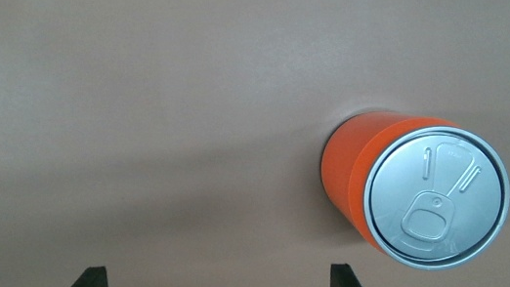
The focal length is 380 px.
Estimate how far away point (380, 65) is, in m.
0.611
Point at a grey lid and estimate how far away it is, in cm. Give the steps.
Position in the image: (436, 200)
Endpoints: (384, 249), (488, 146)
Size in the image = sqrt((488 - 384)**2 + (249 - 146)**2) = 146 px
Actual size ~ 16.2 cm
Depth = focal length * actual size / size in the image = 380 * 16.2 / 146 = 42.2 cm
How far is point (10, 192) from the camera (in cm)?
63.4
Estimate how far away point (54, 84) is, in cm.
61.6
